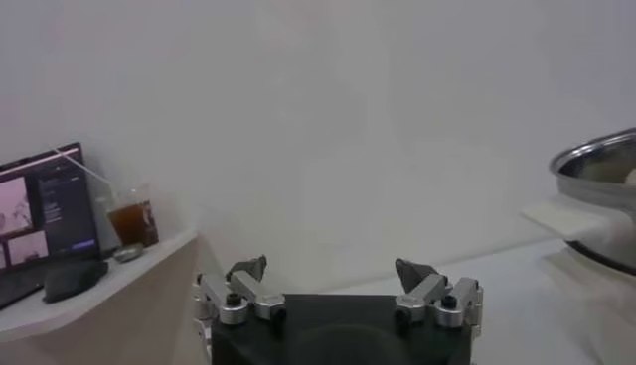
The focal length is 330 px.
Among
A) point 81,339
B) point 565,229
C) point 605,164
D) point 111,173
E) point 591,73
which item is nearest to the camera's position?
point 565,229

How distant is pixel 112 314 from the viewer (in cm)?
81.0

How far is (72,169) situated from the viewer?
0.730 meters

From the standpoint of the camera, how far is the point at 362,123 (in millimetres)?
665

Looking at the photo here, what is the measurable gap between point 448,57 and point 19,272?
1028mm

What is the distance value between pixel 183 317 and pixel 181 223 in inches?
9.32

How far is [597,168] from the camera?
0.373 m

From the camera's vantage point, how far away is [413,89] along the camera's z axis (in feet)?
2.110

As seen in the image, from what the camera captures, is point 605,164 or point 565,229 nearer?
point 565,229

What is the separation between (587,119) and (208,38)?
2.491 ft

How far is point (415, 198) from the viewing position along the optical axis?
67.6cm

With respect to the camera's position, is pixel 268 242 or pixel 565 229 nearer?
pixel 565 229

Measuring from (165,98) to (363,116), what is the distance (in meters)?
0.425

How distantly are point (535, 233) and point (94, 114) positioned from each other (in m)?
0.977

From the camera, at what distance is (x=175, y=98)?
70.2cm

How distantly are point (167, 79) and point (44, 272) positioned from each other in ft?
1.538

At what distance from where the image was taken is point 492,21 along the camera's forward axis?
0.608 m

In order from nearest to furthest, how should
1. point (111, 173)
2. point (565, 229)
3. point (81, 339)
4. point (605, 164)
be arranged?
1. point (565, 229)
2. point (605, 164)
3. point (111, 173)
4. point (81, 339)

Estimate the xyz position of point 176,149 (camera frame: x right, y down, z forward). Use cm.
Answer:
(-31.2, -8.5, 71.9)

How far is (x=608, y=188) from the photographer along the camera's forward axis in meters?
0.255

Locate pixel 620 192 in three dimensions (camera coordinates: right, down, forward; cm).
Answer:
(22.9, 0.4, 24.7)

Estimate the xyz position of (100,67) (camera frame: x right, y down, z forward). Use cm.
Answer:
(-47.5, -26.3, 71.1)

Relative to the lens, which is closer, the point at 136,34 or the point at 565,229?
the point at 565,229
